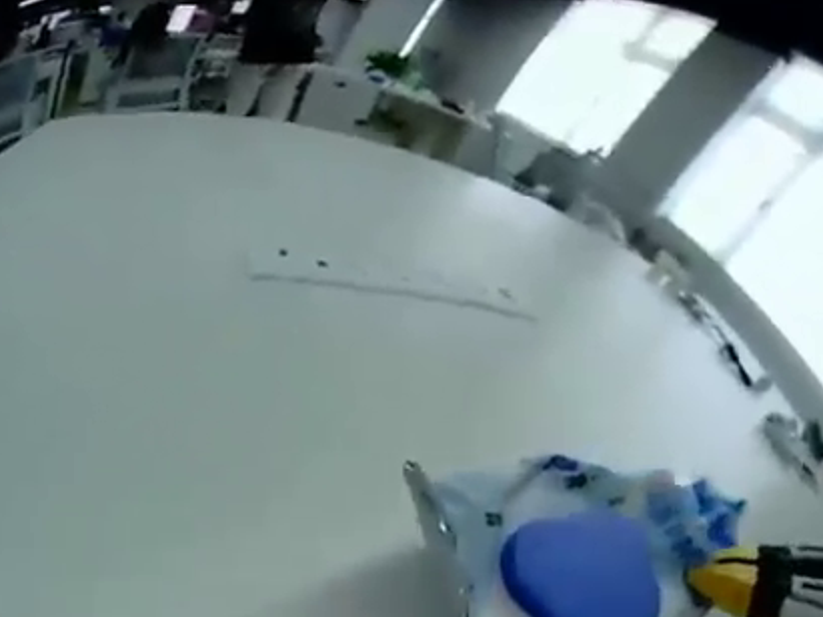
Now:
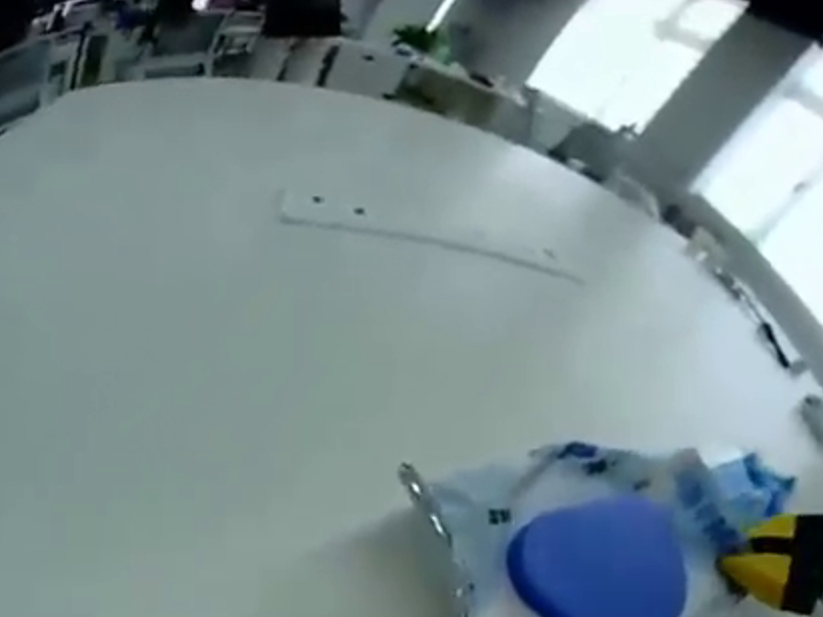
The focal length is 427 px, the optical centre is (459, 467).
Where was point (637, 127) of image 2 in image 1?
[604, 150]
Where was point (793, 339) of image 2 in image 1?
[759, 356]
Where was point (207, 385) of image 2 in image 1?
[195, 433]
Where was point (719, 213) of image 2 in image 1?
[685, 234]
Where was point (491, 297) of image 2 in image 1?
[453, 340]
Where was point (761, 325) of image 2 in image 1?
[724, 346]
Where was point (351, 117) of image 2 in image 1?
[322, 155]
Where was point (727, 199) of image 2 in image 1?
[693, 220]
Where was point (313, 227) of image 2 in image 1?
[286, 275]
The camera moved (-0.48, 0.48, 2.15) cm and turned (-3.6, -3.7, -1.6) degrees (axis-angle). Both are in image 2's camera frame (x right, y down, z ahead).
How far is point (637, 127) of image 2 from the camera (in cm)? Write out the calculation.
In image 1: (604, 150)
Lens distortion: too large to triangulate
Depth ≈ 204.6 cm
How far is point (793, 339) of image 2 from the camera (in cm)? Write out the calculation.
In image 1: (759, 356)
Lens distortion: too large to triangulate
Depth ≈ 167.3 cm
